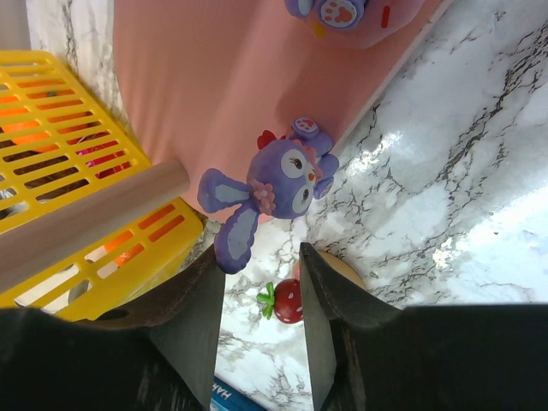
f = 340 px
<question>Guess how far the purple bunny toy at <288, 180> is from the lens. Answer in a sentence.</question>
<answer>The camera is separated from the purple bunny toy at <288, 180> by 136 millimeters.</answer>
<question>Guess how far the surface at <78, 247> is from the lens. Answer in a sentence.</question>
<answer>The range from the camera to the surface at <78, 247> is 203 millimeters.</answer>
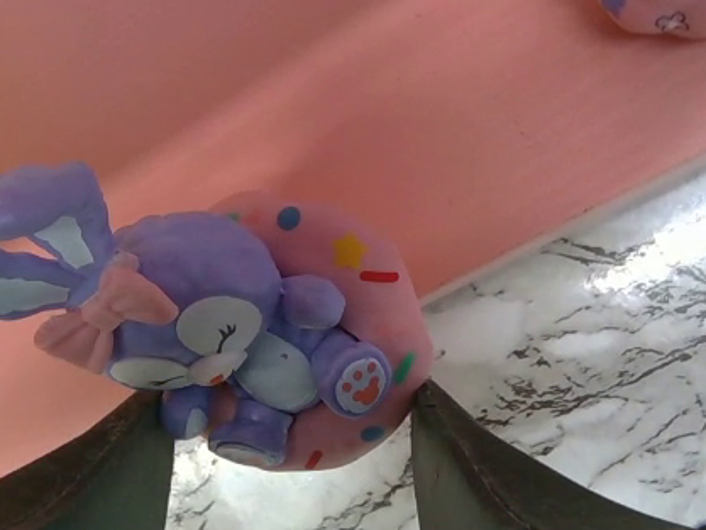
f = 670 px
<question>Guess how far the purple bunny figurine at <224, 327> is from the lens. Answer in a sentence.</question>
<answer>The camera is separated from the purple bunny figurine at <224, 327> by 112 millimeters.</answer>
<question>Guess how far the surface at <483, 446> is from the lens. Answer in a sentence.</question>
<answer>The range from the camera to the surface at <483, 446> is 102 millimeters.</answer>
